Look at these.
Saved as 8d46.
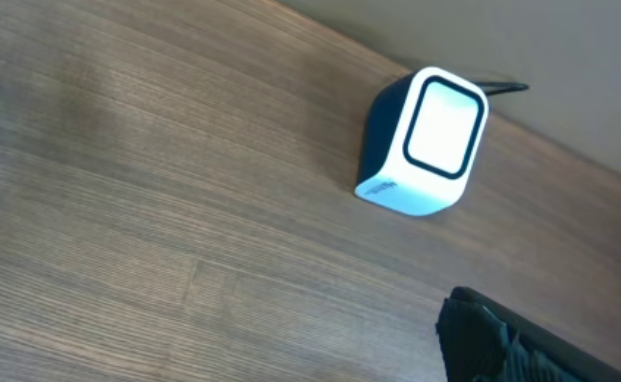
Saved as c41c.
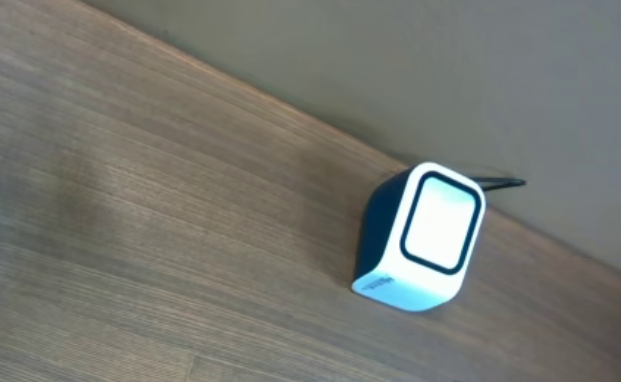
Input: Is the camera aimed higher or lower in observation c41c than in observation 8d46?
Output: higher
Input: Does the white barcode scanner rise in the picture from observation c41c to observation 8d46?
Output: yes
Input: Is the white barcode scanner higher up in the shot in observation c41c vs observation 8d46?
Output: no
